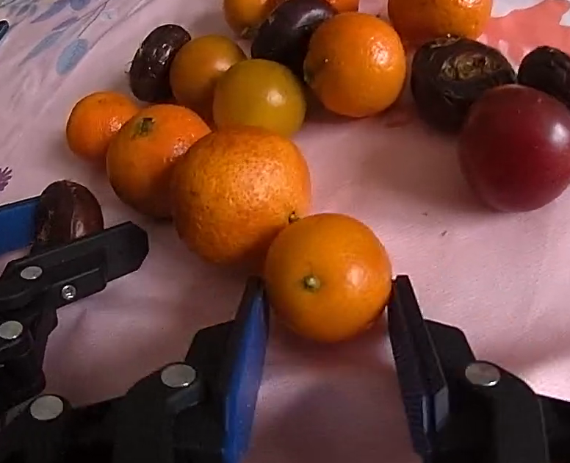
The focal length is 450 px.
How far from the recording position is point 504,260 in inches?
5.00

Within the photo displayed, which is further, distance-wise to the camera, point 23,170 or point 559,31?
point 23,170

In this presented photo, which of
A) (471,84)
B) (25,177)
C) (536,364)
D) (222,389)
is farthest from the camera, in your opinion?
(25,177)

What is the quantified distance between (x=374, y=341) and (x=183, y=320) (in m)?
0.062

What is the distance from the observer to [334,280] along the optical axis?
106 millimetres

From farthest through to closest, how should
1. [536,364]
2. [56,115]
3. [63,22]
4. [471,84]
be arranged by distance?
[63,22], [56,115], [471,84], [536,364]

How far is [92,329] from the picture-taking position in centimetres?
14.7

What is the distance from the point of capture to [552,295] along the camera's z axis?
0.115m

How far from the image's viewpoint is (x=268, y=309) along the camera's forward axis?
0.389 feet

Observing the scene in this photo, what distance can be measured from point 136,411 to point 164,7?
0.912ft

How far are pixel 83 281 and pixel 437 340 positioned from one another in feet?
0.337

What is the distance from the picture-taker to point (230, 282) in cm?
14.8

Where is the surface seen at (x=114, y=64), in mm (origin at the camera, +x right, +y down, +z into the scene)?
(-109, -101, 255)

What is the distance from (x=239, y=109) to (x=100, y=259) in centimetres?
7.3

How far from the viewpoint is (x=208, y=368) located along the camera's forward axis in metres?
0.089

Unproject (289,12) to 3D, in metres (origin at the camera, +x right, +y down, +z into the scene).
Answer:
(0.001, -0.087, 0.166)

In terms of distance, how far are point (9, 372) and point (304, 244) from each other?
0.080 metres

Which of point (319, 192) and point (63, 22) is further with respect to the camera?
point (63, 22)

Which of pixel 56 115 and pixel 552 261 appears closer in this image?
pixel 552 261

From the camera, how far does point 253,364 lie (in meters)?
0.098

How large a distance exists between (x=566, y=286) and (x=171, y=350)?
122 mm

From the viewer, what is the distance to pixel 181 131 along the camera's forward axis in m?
0.154

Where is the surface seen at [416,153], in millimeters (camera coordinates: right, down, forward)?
(47, -28, 157)
